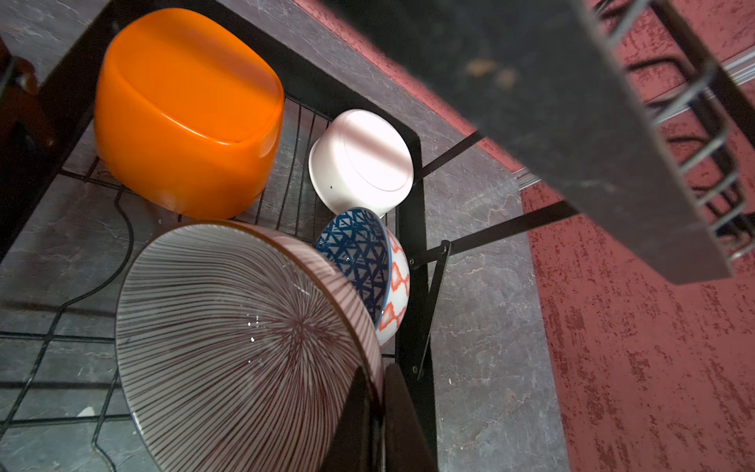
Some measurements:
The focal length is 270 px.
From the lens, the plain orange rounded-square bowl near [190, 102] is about 0.148 m away.
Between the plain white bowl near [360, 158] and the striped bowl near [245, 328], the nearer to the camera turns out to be the striped bowl.
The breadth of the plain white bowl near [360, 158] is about 0.096 m.
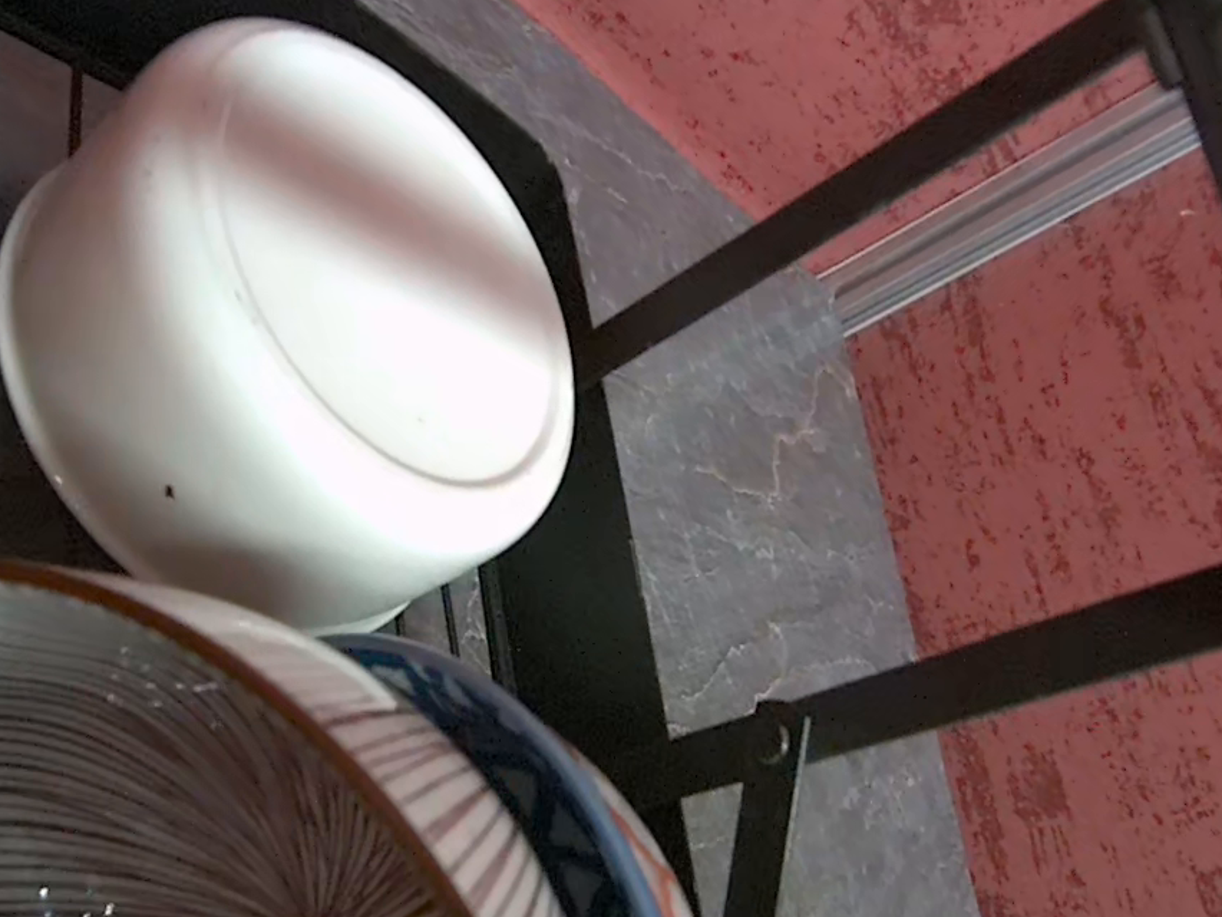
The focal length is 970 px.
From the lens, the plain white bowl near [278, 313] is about 0.153 m away.
